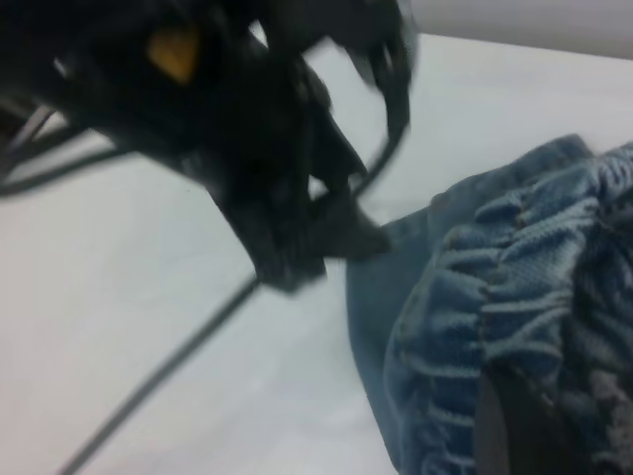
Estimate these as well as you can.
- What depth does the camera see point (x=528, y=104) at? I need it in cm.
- Close to 42.0 cm.
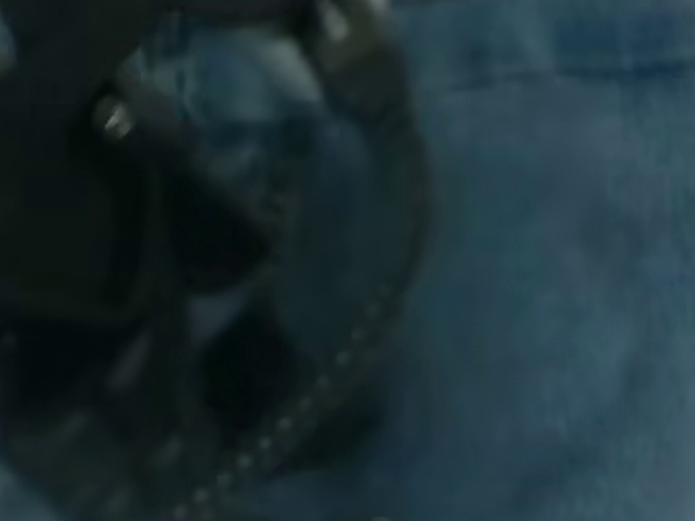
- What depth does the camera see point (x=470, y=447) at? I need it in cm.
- Close to 30.5 cm.
